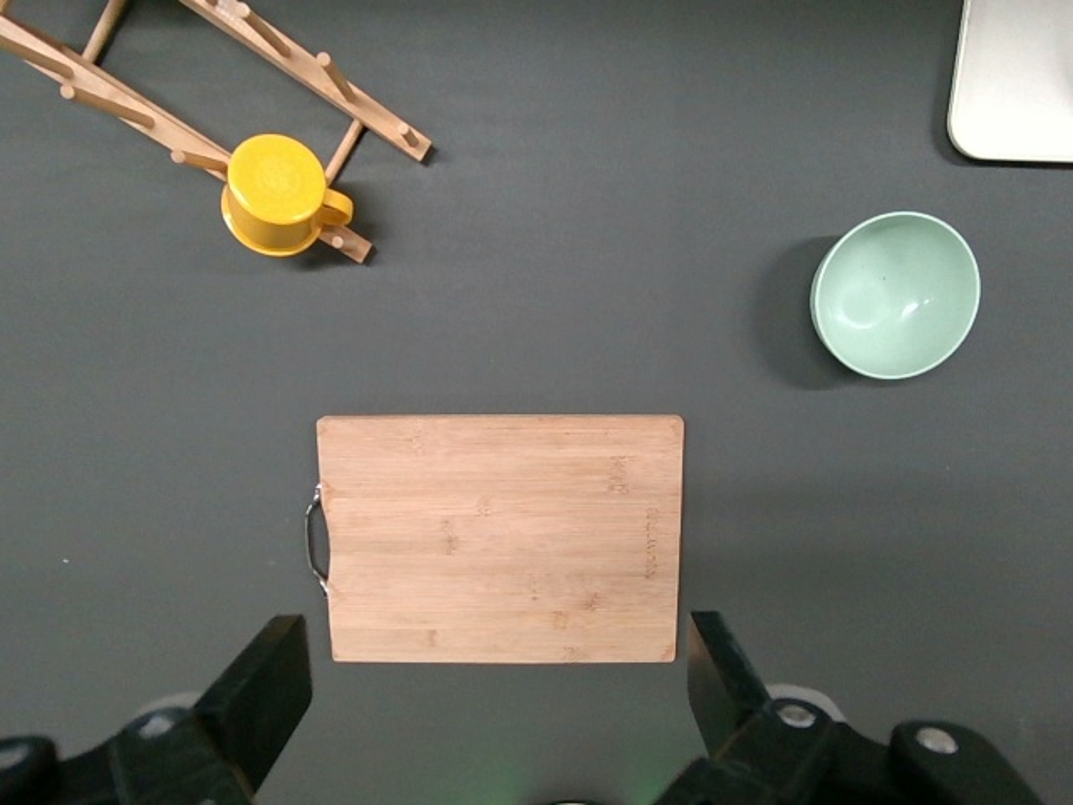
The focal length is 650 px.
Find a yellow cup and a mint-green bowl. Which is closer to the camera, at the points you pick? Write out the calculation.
Yellow cup: at (277, 202), depth: about 46.6 cm
Mint-green bowl: at (896, 289), depth: about 56.6 cm
Comparison: 46.6 < 56.6
Closer: yellow cup
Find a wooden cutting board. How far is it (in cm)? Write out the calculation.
Location: (493, 537)
Edges: (329, 539), (679, 539)
Size in pixels = 679 - 329 = 350 px
Actual size: about 32.7 cm
Distance = focal length * actual size / size in pixels = 650 * 32.7 / 350 = 60.7 cm
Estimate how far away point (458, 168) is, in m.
0.565
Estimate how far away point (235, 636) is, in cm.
63.4
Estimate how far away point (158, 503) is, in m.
0.614
